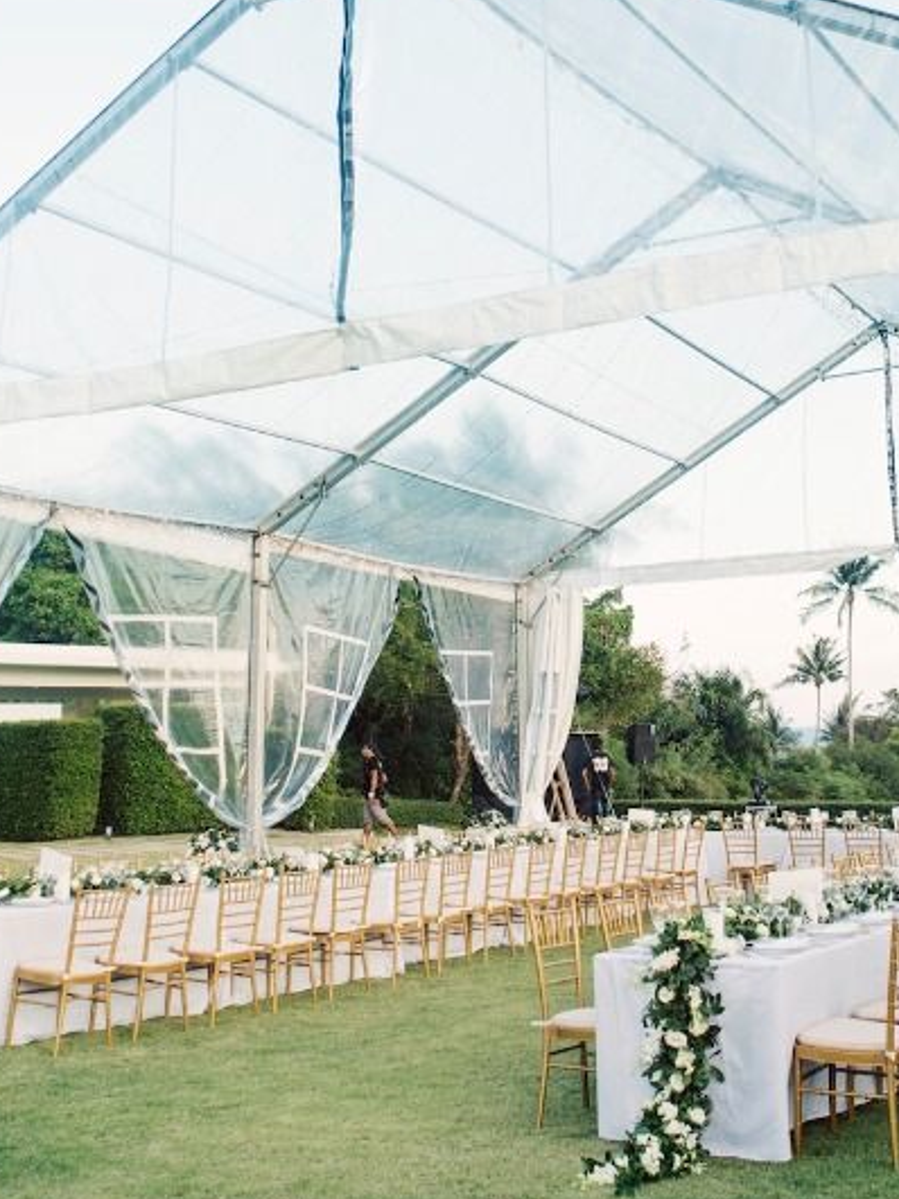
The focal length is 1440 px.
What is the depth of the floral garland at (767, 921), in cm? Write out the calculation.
Edges: (723, 932), (807, 914)
True span ≈ 36.9 cm
Span in pixels = √((807 - 723)² + (932 - 914)²) = 86 px
Depth = focal length · true span / span in pixels = 1440 · 36.9 / 86 = 617.9 cm
